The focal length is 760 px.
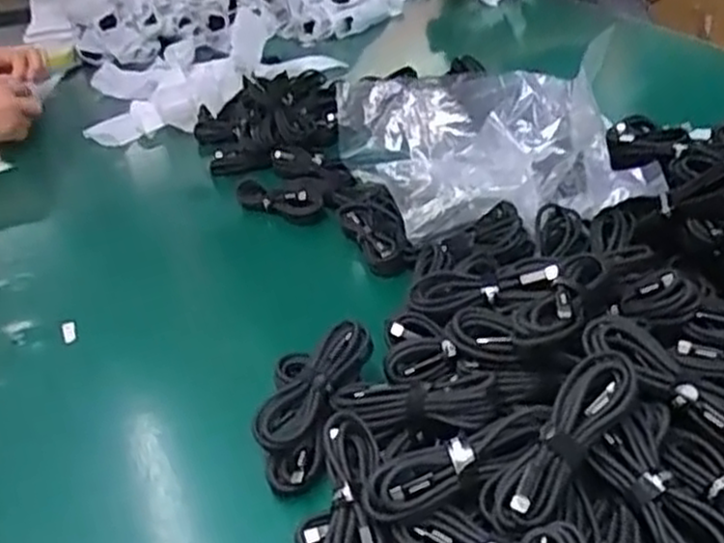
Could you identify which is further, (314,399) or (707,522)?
(314,399)

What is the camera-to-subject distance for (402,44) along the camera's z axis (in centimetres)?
140.3

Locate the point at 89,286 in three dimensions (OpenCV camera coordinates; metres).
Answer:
(-0.254, 0.014, 0.710)

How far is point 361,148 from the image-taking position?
777 millimetres

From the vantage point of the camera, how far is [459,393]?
0.463m

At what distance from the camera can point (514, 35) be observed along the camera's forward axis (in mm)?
1391

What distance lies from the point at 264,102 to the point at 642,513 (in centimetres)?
69.1

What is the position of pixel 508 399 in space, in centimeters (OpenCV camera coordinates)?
(9.0, 7.9, 47.2)

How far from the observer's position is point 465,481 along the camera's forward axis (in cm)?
41.6

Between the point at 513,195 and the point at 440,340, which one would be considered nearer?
the point at 440,340

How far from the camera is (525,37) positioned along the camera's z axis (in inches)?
54.95

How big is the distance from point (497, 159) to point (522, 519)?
1.210 feet

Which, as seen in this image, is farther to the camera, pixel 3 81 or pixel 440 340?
pixel 3 81

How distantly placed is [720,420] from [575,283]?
124 mm

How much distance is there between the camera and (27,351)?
63.1 centimetres

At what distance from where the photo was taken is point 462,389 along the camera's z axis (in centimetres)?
46.3

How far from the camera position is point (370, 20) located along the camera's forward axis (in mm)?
1360

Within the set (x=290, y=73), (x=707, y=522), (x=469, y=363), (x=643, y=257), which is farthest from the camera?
(x=290, y=73)

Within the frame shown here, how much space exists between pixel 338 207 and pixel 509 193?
0.201m

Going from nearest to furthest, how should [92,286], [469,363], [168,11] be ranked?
[469,363], [92,286], [168,11]

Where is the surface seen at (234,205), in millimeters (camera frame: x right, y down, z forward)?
(-137, -70, 817)

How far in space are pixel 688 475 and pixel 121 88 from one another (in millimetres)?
998

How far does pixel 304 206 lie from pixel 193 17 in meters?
0.720
